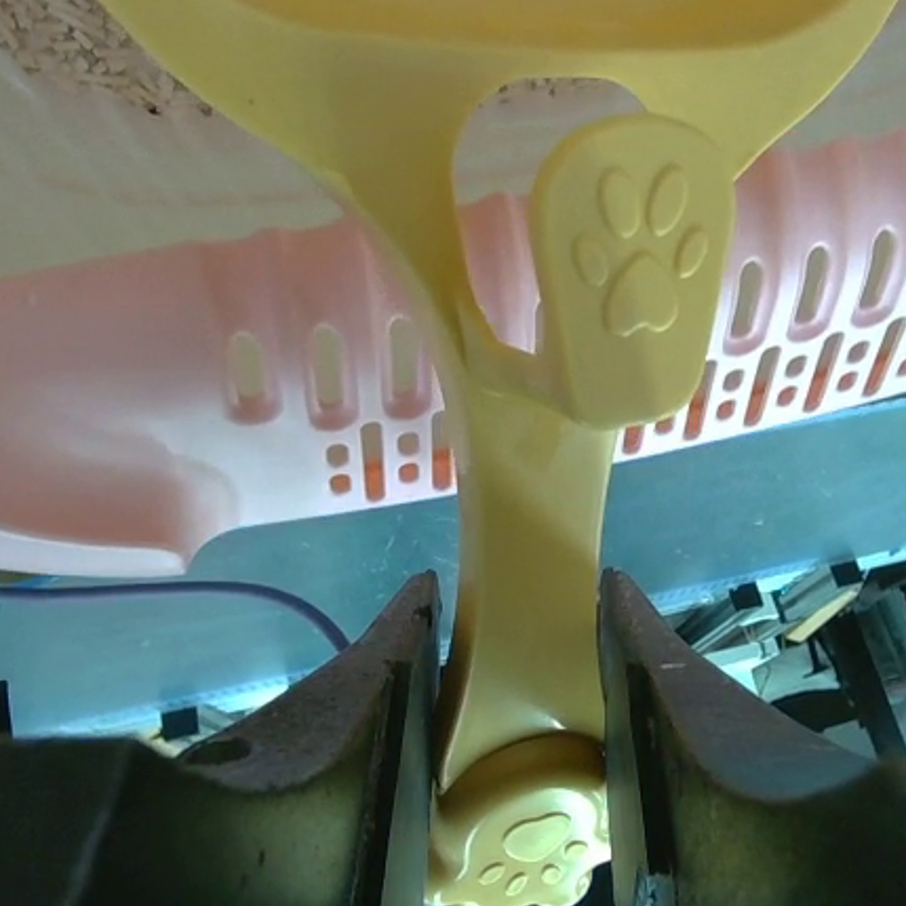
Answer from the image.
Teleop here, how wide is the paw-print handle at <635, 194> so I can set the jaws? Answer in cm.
2.0 cm
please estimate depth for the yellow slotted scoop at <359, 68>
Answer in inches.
3.2 in
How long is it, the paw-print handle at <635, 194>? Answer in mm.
31 mm
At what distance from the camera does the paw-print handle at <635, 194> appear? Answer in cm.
8.2 cm
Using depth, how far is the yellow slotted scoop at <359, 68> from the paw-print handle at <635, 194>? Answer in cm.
3.0 cm
